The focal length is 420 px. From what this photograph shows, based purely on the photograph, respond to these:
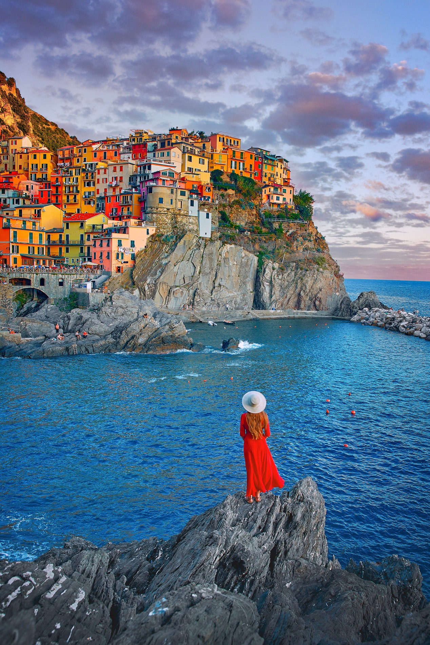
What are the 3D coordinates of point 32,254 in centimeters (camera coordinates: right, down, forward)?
(-3117, -1163, 7131)

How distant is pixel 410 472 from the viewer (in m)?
21.5

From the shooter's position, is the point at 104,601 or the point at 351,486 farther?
the point at 351,486

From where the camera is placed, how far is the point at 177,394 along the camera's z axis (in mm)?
33875

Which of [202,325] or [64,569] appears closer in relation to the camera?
[64,569]

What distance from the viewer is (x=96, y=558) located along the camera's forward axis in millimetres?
9281

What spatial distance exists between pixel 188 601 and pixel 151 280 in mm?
66741

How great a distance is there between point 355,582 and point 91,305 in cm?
5567

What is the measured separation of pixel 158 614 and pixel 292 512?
16.7 feet

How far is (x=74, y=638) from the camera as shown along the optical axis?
6.54 metres

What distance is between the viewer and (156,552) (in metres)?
11.3

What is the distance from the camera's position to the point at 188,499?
18.5 metres

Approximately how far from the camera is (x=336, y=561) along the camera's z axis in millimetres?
11711

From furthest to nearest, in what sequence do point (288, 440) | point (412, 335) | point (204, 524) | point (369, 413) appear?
point (412, 335)
point (369, 413)
point (288, 440)
point (204, 524)

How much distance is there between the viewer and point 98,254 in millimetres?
73062

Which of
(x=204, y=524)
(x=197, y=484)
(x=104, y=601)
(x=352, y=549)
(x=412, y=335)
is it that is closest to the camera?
(x=104, y=601)

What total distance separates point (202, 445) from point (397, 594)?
15311mm

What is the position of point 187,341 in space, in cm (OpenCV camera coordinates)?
(-345, 235, 5209)

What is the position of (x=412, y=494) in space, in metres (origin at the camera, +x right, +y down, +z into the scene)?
(9.21, 7.98, 19.41)

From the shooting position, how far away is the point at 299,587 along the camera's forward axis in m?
9.16

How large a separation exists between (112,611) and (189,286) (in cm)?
6966

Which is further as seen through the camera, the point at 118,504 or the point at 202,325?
the point at 202,325

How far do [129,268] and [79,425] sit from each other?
4964cm
